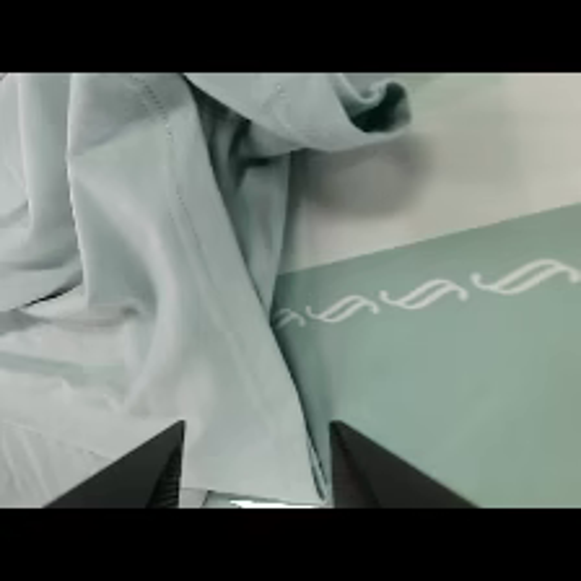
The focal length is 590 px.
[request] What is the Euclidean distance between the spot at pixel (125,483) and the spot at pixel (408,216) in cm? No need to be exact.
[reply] I get 13 cm.
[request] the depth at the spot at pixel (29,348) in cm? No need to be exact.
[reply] It's about 40 cm away.
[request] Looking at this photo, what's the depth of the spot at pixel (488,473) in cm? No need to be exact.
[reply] The camera is 22 cm from the spot at pixel (488,473).
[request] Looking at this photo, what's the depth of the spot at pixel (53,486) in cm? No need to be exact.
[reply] I'd estimate 45 cm.
